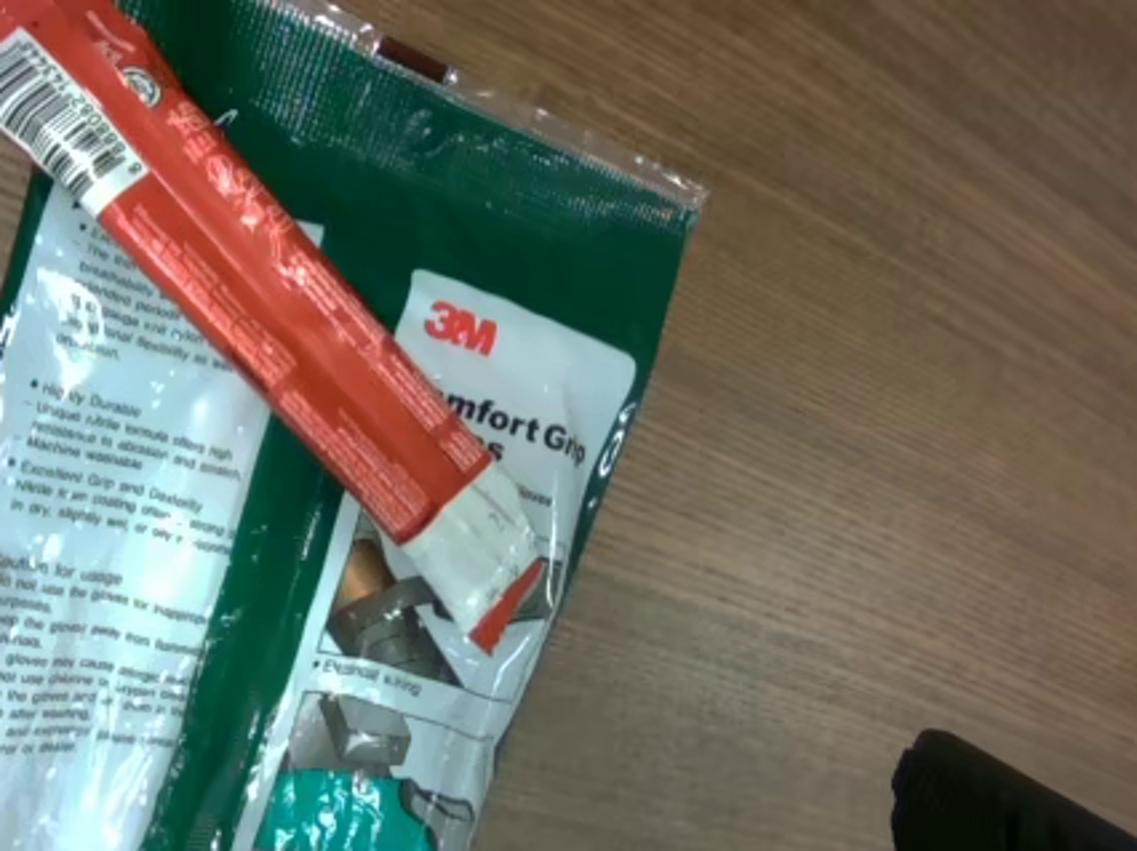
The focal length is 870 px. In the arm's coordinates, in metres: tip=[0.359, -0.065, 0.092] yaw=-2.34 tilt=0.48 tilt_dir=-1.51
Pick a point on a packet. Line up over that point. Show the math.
Packet: pixel (204, 681)
Where the gripper would land: (292, 597)
Error right in the image ≈ -0.019 m
Error up in the image ≈ -0.017 m
Image right, in the arm's axes = (cos(yaw), sin(yaw)) = (cos(-2.34), sin(-2.34)) = (-0.696, -0.718)
Image up, in the arm's axes = (-sin(yaw), cos(yaw)) = (0.718, -0.696)
Move = error right × image right + error up × image up = -0.019 × (-0.696, -0.718) + (-0.017) × (0.718, -0.696) = (0.001, 0.025) m
Goal = tip + move = (0.359, -0.065) + (0.001, 0.025) = (0.360, -0.040) m
Distance to move = √(0.001² + 0.025²) = 0.025 m
Lined up to begin with (within 0.02 m)? 0.025 ≥ 0.02, so no
